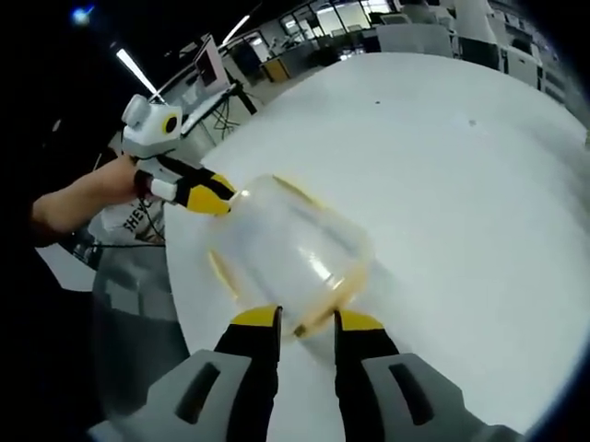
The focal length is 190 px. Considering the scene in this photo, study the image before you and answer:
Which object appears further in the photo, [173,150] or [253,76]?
[253,76]

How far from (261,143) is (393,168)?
1.128ft

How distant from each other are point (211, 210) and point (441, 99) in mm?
479

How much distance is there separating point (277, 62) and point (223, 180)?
5208mm

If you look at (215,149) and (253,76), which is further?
(253,76)

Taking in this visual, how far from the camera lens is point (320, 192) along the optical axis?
10.90 inches

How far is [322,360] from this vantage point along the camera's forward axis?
0.519 feet

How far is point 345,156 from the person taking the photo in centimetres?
29.7

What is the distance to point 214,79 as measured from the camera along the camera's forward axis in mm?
597

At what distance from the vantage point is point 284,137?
423 mm

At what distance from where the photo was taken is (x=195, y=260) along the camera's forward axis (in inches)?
12.98

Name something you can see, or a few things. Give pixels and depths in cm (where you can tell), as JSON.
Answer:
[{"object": "white table", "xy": [460, 184], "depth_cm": 18.3}, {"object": "latch", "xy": [318, 312]}]

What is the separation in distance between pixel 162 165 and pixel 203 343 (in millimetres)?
262

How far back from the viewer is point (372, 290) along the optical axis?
0.18 metres

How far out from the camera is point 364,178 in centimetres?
25.5

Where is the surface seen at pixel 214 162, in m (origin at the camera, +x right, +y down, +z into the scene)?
(-0.281, -0.196, 0.554)

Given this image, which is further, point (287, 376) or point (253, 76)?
point (253, 76)

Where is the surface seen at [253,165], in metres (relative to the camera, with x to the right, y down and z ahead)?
(-0.108, -0.130, 0.409)
